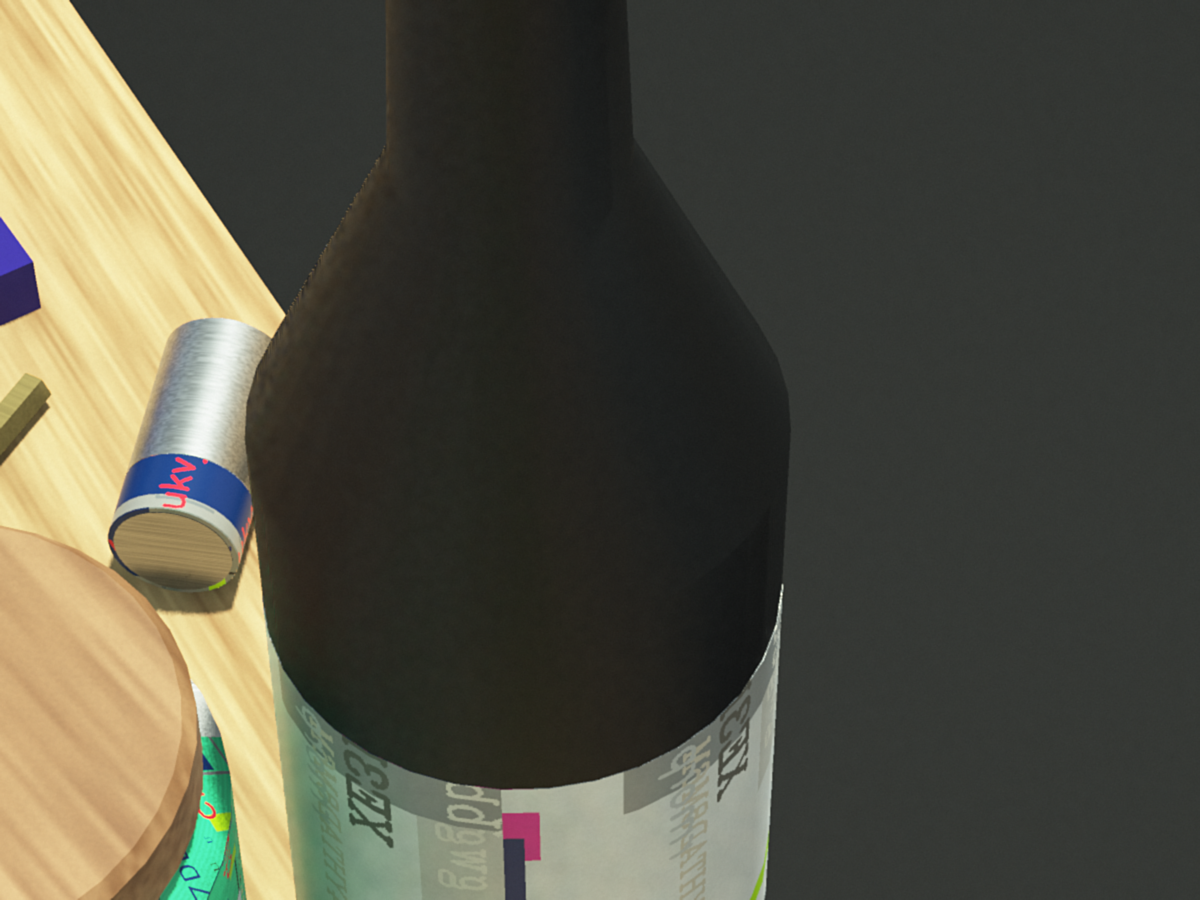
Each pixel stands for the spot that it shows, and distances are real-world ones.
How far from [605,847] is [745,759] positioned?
1.05 inches

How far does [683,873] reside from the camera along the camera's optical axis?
1.848ft

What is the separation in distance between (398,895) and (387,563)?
0.249 ft

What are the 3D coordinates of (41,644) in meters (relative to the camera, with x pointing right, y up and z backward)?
(-0.080, -0.028, -0.548)

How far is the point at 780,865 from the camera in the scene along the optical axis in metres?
1.429

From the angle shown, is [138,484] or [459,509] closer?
[459,509]

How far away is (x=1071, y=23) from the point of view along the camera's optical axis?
172.3cm

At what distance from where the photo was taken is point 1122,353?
1.594 metres

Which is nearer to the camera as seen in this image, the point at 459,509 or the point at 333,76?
the point at 459,509

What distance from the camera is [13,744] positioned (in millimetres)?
537

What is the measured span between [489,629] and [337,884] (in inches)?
3.30

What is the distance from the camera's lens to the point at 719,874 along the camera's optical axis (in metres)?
0.573

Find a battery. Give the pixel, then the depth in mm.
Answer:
(191, 462), 733 mm

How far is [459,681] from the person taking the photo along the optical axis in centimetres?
51.4

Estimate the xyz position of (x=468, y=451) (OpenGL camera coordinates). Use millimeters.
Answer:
(-17, 0, -493)

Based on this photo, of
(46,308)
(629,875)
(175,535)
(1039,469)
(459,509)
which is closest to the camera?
(459,509)

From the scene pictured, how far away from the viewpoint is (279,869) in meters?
0.704

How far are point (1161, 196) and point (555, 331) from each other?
1.197 meters
